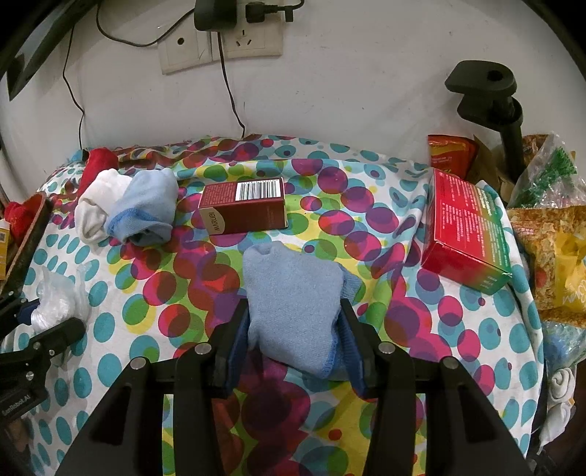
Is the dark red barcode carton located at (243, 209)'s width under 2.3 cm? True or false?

False.

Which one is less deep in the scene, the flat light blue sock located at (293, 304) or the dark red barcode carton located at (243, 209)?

The flat light blue sock.

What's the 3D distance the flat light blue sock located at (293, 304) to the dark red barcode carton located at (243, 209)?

Around 83 mm.

